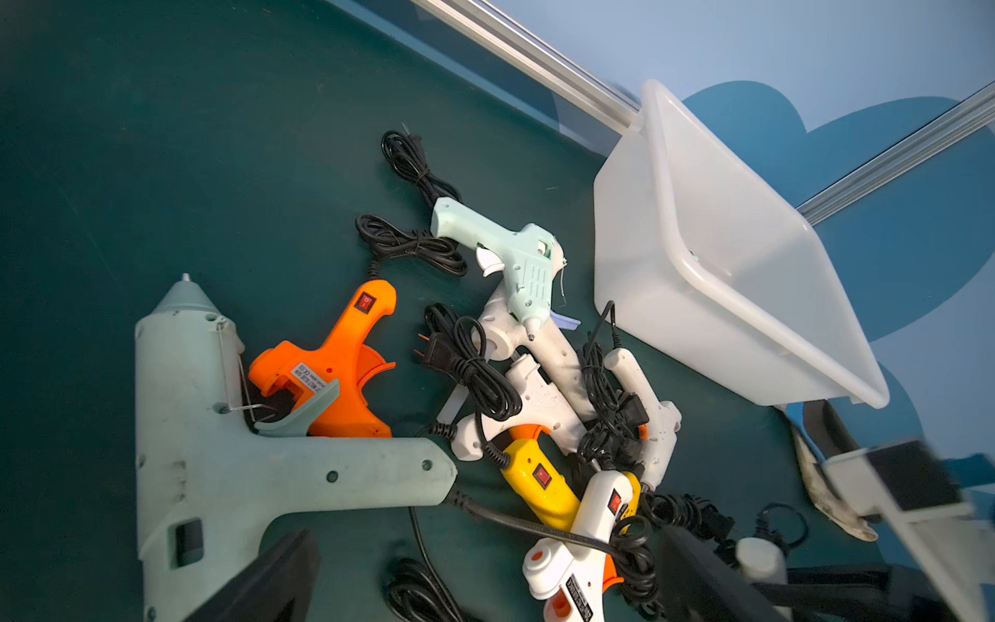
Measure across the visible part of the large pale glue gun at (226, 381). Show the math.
True size ≈ 12.8 cm
Endpoints: (180, 280), (286, 513)
Size in pixels = √((286 − 180)² + (513 − 280)²) = 256 px
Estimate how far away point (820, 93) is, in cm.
48.5
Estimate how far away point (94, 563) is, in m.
0.154
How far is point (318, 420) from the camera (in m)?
0.199
